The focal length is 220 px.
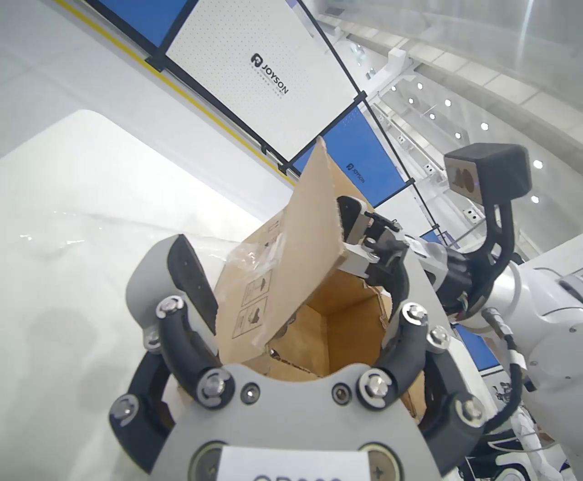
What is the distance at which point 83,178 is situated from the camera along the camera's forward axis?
0.281 metres

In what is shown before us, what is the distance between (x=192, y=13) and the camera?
4.726 ft

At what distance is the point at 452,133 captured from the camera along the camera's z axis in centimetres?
688.4

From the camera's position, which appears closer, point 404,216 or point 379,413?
point 379,413

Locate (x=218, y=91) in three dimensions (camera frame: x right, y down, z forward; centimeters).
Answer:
(-70.3, -131.7, 186.9)

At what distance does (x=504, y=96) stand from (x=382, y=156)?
592.1 cm

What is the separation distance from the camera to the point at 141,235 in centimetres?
30.6

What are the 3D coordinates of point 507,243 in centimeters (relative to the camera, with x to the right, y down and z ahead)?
(16.3, 0.3, 16.1)

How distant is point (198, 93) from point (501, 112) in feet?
26.153

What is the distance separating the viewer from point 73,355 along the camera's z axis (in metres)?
0.194

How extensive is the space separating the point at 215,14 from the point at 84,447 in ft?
7.482

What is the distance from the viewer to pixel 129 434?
6.2 centimetres

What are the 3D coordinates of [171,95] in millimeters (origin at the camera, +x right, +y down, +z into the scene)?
(-954, -1089, 1576)

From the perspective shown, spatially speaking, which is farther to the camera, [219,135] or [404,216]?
[404,216]

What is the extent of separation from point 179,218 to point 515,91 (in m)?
8.547

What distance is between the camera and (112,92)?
1131 mm

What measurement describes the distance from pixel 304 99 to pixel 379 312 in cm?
216.7

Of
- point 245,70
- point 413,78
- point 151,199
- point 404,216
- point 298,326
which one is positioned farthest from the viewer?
point 413,78

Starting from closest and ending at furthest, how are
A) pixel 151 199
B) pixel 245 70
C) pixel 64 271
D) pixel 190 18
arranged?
pixel 64 271 < pixel 151 199 < pixel 190 18 < pixel 245 70

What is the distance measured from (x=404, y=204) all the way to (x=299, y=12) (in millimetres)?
2624

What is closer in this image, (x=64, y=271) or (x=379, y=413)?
(x=379, y=413)

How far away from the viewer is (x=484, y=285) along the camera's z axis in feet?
0.588

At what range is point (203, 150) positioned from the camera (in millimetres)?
1556
